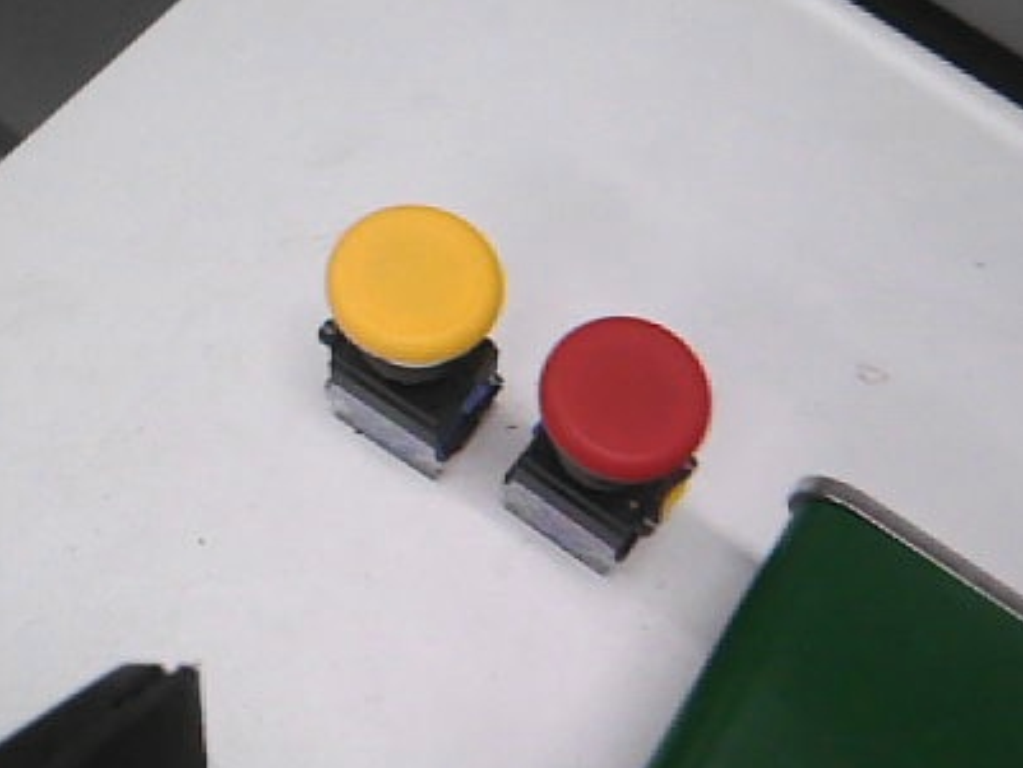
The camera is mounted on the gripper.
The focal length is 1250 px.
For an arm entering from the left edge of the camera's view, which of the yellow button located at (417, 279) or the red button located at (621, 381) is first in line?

The yellow button

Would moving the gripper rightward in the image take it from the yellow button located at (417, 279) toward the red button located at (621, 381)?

Yes

